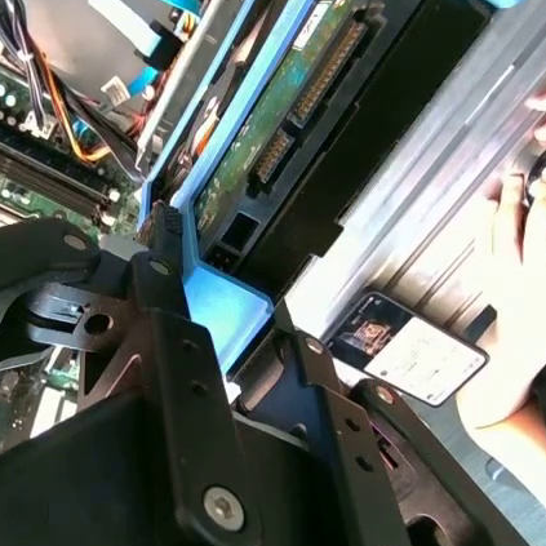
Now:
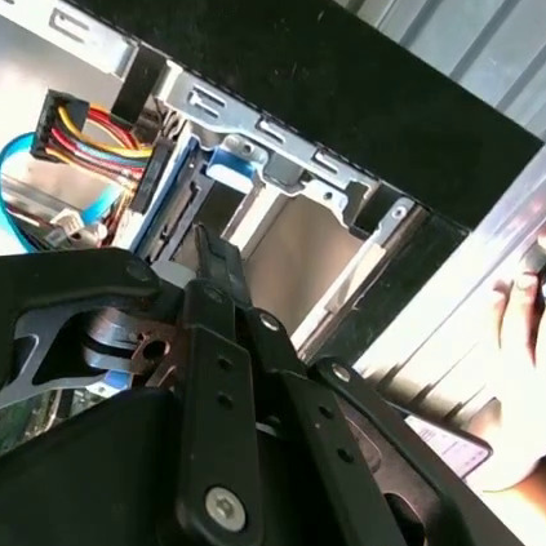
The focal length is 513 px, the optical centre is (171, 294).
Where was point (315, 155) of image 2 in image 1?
out of view
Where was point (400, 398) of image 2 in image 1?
[406, 303]
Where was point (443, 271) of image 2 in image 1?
[444, 173]
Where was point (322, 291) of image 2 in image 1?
hidden
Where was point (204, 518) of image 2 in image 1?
on the gripper
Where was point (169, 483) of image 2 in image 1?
on the gripper
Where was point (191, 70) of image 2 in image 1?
out of view
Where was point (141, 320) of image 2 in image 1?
moved
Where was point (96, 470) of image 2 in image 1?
on the gripper
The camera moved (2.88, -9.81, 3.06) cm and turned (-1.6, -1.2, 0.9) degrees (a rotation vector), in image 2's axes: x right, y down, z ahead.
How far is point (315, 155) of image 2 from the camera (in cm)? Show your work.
Same point in image 1: out of view, so can't triangulate
Estimated depth ≈ 16.9 cm
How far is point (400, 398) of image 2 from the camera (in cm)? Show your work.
Same point in image 1: (406, 303)
Lens distortion: small
Corrected for the turn = (406, 303) rotated by (1.6, 1.2, -0.9) degrees = (419, 285)
Shift in y = 285 - 398 = -113 px
Pixels from centre = 285 - 294 = -9 px
Depth = (focal length × move down - pixels from centre × move ahead) / shift = (513 × (-9.81) - (-9) × 3.06) / (-113) = (-5032.53 - (-27.54)) / (-113) = -5004.99 / (-113) = 44.3 cm
